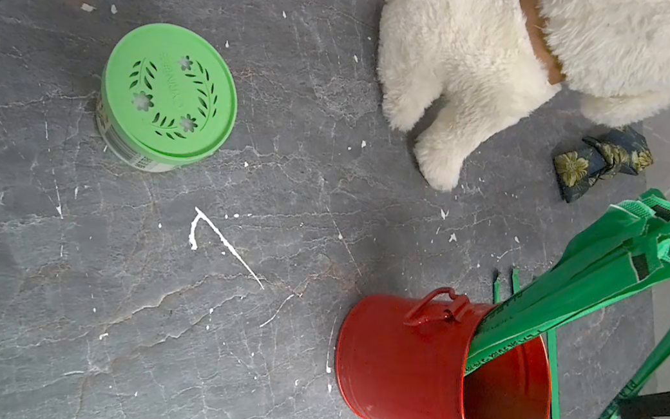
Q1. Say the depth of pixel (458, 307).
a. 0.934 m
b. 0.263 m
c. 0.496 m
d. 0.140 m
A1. b

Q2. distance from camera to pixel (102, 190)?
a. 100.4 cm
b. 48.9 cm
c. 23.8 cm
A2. c

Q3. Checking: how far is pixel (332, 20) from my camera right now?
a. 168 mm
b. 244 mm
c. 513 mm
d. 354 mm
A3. d

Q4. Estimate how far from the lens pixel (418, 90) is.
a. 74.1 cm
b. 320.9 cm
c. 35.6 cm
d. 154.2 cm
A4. c

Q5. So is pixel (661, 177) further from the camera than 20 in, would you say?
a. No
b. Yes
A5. b

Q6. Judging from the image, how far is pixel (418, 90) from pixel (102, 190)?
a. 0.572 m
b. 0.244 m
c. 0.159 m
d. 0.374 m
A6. b

